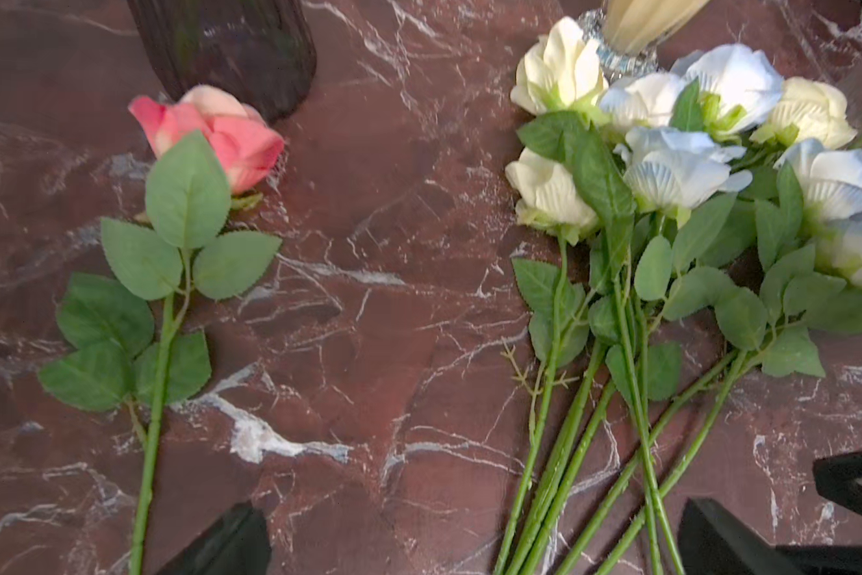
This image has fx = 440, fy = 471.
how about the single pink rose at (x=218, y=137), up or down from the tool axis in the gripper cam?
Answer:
In the camera picture, the jaws need to travel toward the single pink rose at (x=218, y=137) by going up.
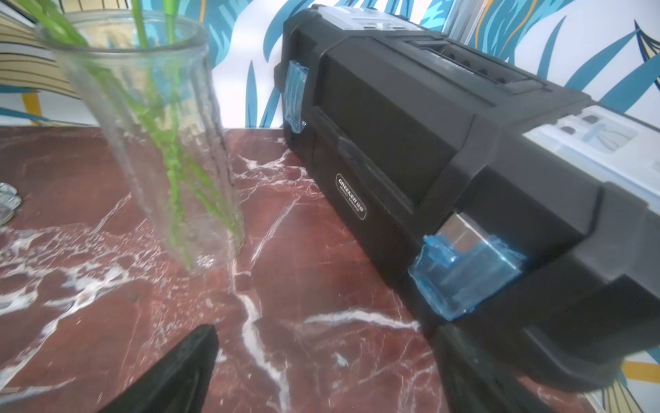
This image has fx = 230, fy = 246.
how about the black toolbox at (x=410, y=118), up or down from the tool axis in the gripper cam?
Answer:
In the camera picture, the jaws need to travel toward the black toolbox at (x=410, y=118) by going up.
